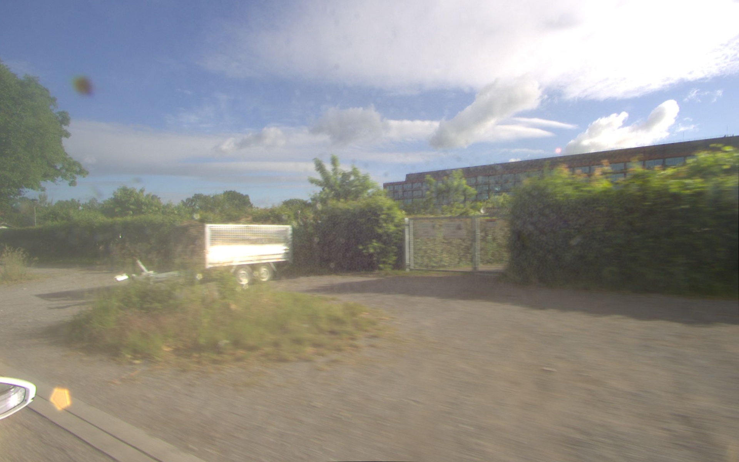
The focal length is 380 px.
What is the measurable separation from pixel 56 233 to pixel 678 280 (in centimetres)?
2866

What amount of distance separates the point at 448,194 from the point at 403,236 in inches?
175

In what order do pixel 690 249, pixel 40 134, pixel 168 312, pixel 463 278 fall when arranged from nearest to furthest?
1. pixel 168 312
2. pixel 690 249
3. pixel 463 278
4. pixel 40 134

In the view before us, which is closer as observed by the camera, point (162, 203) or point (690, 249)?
point (690, 249)

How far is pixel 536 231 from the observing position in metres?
7.96

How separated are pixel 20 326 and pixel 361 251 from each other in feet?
25.0

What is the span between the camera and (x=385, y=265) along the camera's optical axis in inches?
428

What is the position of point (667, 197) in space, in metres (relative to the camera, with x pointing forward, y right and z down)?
(6.88, 5.41, -0.71)

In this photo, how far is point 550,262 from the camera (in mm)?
7891

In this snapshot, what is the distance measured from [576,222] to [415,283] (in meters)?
3.48

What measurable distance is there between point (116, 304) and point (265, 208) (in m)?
7.60

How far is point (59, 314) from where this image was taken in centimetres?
692

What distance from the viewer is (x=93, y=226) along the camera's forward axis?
64.7ft

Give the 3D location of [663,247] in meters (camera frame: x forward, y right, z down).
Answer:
(6.83, 5.30, 0.17)

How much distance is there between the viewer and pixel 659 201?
693 cm

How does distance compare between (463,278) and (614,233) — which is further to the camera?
(463,278)

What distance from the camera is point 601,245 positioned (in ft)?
23.9

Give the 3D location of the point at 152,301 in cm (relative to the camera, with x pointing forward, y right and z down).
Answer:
(575, -331, 93)

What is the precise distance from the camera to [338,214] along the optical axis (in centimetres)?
1128

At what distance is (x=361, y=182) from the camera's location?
1428 centimetres

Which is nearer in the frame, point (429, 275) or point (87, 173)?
point (429, 275)

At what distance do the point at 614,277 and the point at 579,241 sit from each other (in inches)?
33.8

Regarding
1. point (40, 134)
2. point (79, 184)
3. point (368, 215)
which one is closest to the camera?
point (368, 215)
